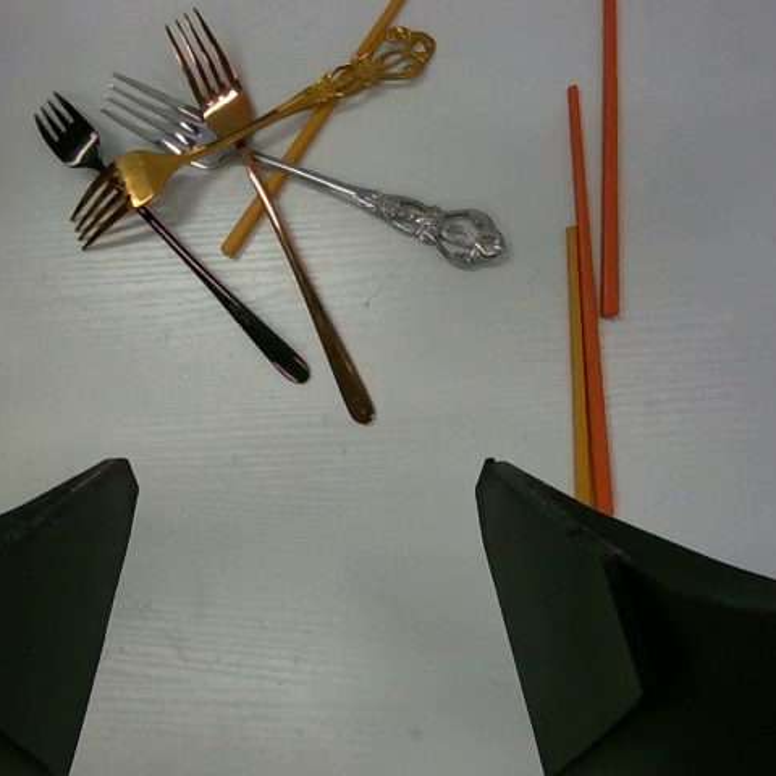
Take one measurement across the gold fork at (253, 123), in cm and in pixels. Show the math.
Real size ≈ 19.8 cm
Endpoints: (72, 218), (426, 34)
Size in pixels = √((426 − 72)² + (218 − 34)²) = 399 px
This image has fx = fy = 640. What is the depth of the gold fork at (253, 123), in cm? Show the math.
Depth = focal length × real size / size in pixels = 640 × 19.8 / 399 = 31.8 cm
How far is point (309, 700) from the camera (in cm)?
29.4
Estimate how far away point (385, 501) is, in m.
0.290
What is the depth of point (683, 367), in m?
0.262
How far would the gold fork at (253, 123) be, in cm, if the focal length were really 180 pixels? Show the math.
Depth = focal length × real size / size in pixels = 180 × 19.8 / 399 = 8.9 cm
